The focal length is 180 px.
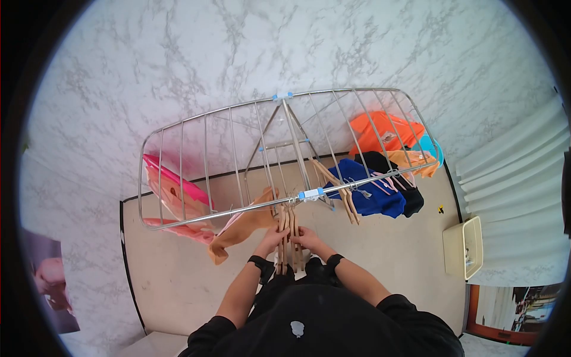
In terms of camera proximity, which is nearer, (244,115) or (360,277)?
(360,277)

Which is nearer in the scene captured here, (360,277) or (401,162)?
(360,277)

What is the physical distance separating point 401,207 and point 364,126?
1.812 feet

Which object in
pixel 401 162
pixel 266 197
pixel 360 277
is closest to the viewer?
pixel 360 277

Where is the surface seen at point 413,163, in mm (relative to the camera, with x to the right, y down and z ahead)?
(697, -174, 936)

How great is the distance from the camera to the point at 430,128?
146.0 cm

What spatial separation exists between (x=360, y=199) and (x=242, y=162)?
0.907 meters

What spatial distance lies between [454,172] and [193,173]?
2.709 metres

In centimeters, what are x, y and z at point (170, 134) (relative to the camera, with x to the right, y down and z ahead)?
(-67.7, -30.7, 76.2)

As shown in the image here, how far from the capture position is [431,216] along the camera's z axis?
168.1 centimetres

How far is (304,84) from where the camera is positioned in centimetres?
72.0

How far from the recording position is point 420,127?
923mm

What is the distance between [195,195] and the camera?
89.0cm

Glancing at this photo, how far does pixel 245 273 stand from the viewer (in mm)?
436

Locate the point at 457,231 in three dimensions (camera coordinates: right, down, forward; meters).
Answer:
(1.615, 0.398, 1.296)

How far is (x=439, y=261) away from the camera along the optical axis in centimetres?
144.7

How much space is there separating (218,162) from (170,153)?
0.374 meters

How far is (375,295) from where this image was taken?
0.335 metres

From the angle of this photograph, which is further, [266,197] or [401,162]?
[401,162]

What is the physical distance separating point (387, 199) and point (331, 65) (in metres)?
0.712

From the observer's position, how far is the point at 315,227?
1466 millimetres

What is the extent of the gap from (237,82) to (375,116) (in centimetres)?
78.7

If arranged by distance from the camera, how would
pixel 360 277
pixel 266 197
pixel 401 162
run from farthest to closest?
1. pixel 401 162
2. pixel 266 197
3. pixel 360 277
